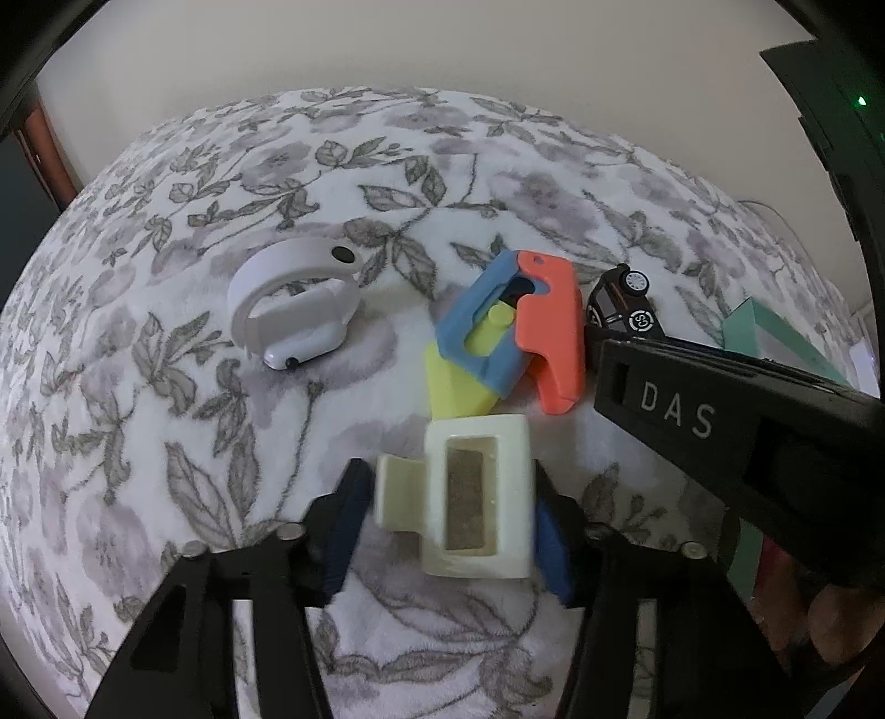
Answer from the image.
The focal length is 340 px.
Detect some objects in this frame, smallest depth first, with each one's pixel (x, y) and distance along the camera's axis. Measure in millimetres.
1. yellow plastic toy: [453, 392]; 125 mm
2. blue plastic toy: [500, 371]; 126 mm
3. red plastic toy: [549, 325]; 130 mm

